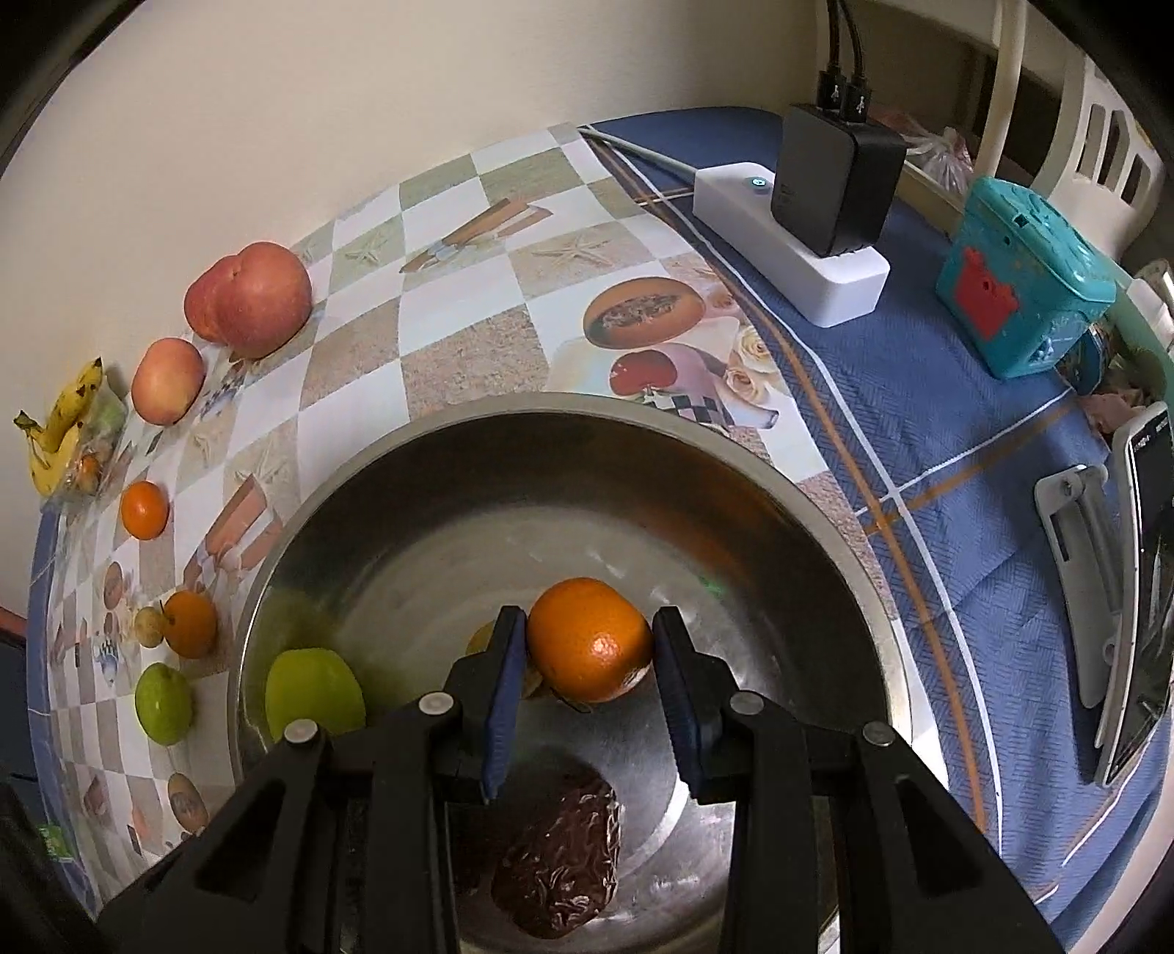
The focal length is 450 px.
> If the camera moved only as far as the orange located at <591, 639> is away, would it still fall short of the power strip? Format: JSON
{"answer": "yes"}
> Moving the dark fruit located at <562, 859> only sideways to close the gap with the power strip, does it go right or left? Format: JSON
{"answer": "right"}
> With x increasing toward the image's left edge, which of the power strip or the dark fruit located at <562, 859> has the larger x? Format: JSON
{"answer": "the dark fruit"}
